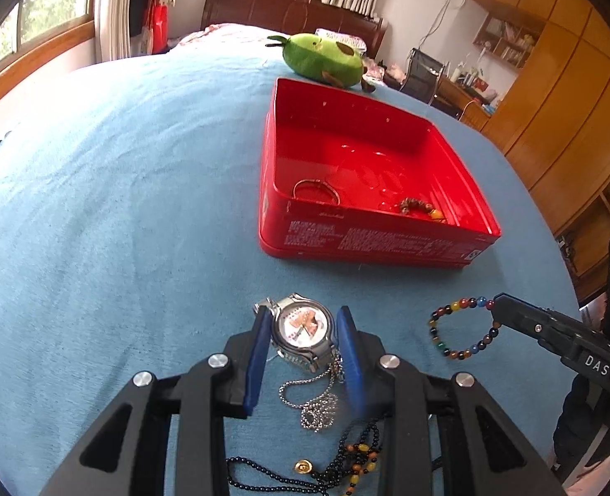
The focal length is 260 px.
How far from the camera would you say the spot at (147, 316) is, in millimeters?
153 millimeters

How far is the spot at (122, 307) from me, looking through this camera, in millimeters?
149 millimeters

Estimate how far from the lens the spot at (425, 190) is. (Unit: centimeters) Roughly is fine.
33 centimeters

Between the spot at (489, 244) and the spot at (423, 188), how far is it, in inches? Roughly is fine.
6 inches

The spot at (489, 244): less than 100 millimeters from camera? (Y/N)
N

